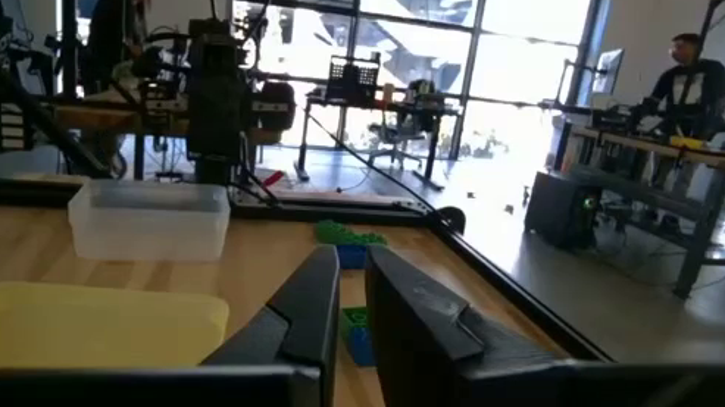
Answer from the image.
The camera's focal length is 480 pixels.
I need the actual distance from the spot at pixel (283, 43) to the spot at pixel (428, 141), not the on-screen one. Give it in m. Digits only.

1.66

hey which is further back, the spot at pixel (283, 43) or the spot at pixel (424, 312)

spot at pixel (283, 43)

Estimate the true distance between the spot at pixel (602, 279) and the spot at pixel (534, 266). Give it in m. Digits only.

0.39

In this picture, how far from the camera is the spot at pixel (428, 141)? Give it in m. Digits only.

4.67

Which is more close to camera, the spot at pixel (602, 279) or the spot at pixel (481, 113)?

spot at pixel (602, 279)

